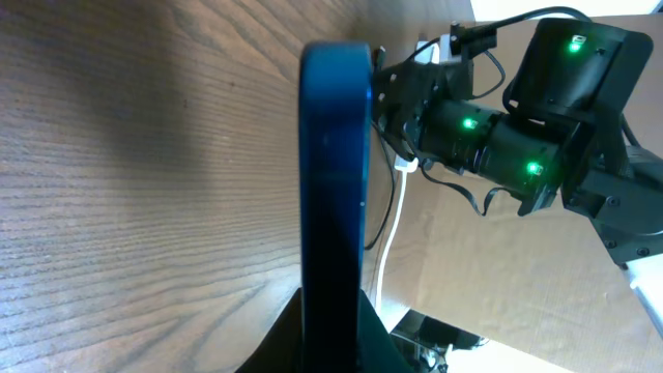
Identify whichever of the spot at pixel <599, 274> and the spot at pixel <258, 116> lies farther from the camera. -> The spot at pixel <599, 274>, it's more distant.
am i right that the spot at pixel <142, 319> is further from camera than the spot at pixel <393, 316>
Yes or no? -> no
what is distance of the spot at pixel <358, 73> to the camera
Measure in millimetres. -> Somewhere near 51mm.
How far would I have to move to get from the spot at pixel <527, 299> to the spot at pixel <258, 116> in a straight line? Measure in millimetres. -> Best guess: 864mm.
